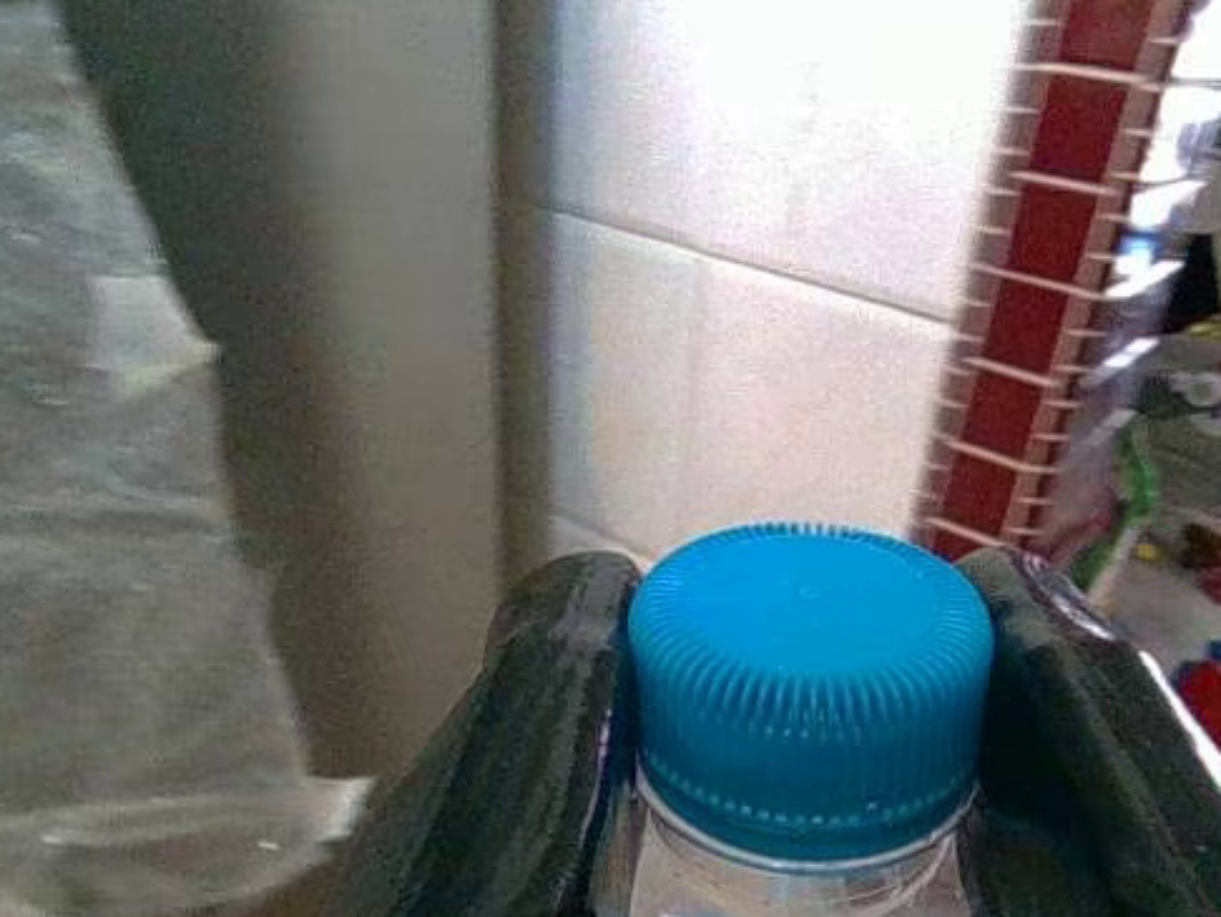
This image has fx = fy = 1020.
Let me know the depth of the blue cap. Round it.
8 cm
